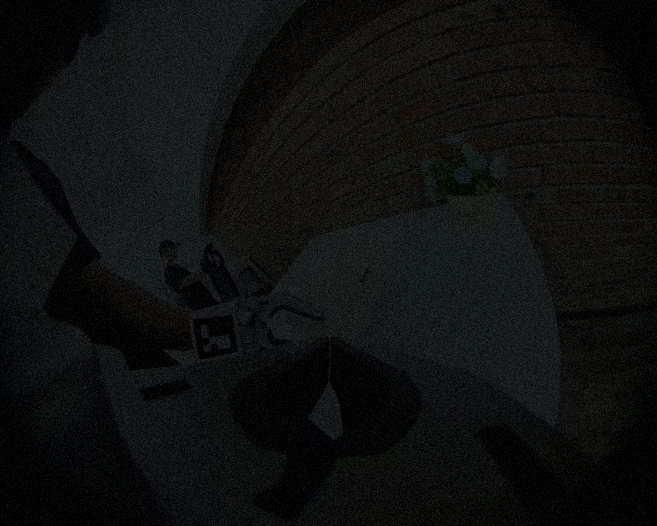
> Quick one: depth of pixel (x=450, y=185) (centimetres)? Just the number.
26.8
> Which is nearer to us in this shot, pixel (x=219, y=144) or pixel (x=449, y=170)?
pixel (x=449, y=170)
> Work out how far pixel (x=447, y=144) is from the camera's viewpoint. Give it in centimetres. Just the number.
28.3
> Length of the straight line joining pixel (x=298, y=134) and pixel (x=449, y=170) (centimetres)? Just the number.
48.5
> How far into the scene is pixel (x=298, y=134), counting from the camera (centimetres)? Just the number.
44.9
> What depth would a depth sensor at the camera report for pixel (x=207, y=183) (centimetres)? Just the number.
84.5
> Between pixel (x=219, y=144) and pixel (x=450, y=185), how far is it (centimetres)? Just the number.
95.9
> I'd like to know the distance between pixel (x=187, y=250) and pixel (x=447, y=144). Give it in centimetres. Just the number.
297.4
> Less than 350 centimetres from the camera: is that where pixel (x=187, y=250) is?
Yep.
